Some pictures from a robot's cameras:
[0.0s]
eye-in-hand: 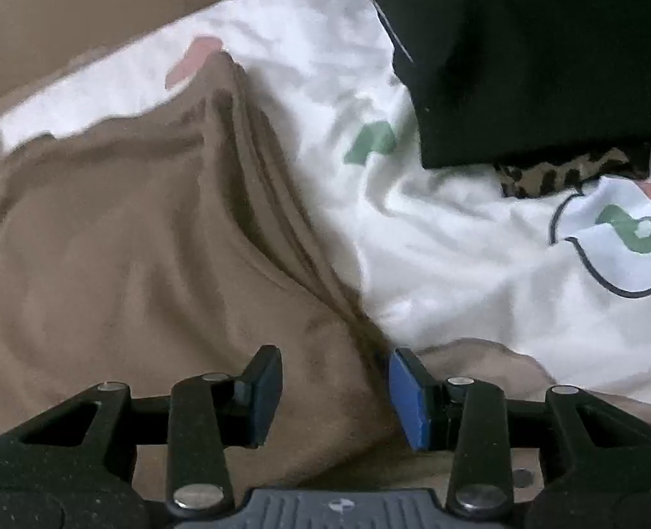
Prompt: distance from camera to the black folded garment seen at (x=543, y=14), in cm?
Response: The depth is 22.8 centimetres.

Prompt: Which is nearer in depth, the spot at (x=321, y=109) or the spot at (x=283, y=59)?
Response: That would be the spot at (x=321, y=109).

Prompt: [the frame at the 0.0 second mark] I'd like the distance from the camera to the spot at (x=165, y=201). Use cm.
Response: Maybe 30.3 centimetres.

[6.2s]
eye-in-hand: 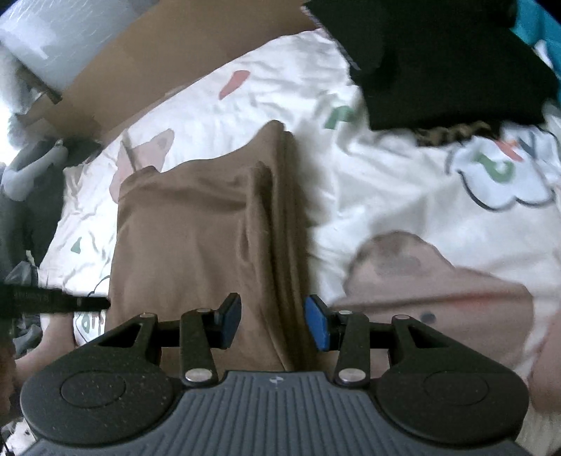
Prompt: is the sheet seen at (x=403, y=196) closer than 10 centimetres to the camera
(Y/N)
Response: N

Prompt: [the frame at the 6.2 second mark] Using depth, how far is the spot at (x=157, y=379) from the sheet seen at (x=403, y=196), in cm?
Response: Somewhere around 19.3 centimetres.

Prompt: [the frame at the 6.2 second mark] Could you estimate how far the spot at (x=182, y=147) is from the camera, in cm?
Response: That's 36.6 centimetres.

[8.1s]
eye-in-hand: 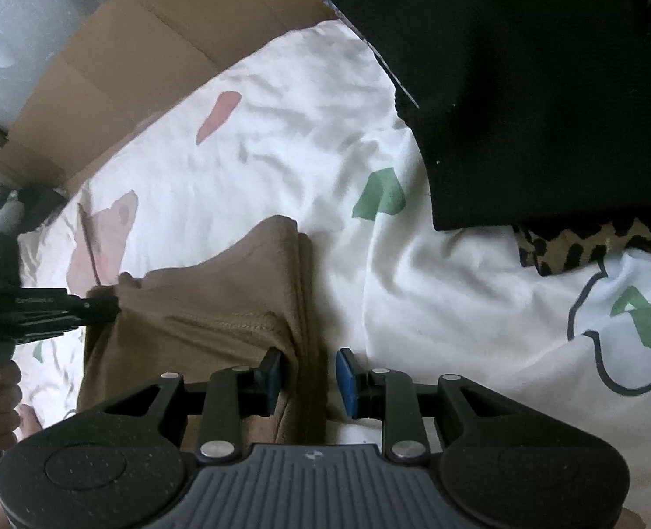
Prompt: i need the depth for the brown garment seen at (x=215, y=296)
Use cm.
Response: The camera is 17.9 centimetres from the brown garment seen at (x=215, y=296).

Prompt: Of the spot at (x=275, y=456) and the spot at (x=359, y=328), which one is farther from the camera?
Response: The spot at (x=359, y=328) sits farther back.

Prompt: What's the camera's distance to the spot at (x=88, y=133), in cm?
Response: Roughly 45.3 centimetres from the viewpoint.

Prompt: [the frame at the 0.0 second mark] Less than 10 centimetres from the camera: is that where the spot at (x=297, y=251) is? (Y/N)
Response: N

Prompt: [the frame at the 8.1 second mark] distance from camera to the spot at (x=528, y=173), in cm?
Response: Around 12.5 centimetres.

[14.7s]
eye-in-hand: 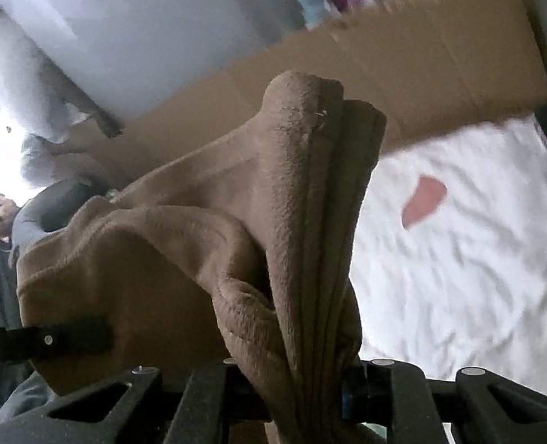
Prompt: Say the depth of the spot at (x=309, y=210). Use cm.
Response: Around 9.3 centimetres.

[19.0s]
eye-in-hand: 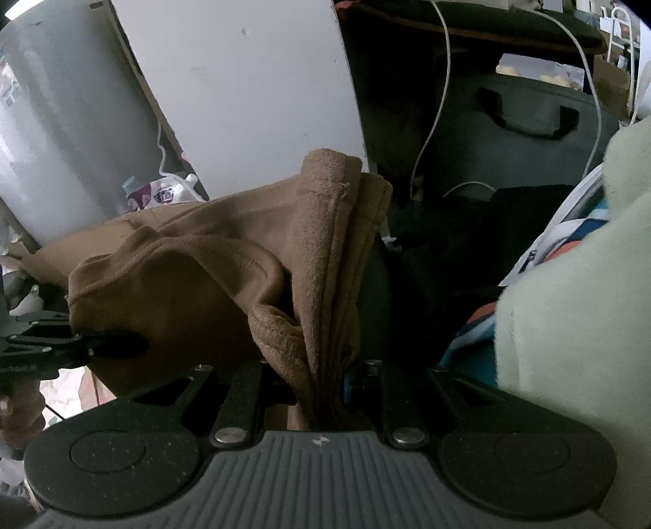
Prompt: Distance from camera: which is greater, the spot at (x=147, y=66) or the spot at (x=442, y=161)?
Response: Farther: the spot at (x=442, y=161)

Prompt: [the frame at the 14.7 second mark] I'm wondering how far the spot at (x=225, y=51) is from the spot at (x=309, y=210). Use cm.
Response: Close to 59.9 centimetres.

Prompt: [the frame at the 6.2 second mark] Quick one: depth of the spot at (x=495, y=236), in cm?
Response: Maybe 14.4 centimetres.

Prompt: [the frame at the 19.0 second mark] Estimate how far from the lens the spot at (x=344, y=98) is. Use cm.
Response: It's about 29.4 centimetres away.

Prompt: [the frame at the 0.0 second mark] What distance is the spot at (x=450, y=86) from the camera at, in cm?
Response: It's 25.5 centimetres away.

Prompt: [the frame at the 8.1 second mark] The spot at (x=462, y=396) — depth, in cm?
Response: Depth: 7.2 centimetres.

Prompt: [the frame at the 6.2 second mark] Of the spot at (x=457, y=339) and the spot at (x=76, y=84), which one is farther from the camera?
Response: It would be the spot at (x=76, y=84).

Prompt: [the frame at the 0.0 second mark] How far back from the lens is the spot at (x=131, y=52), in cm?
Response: About 47.2 centimetres from the camera.

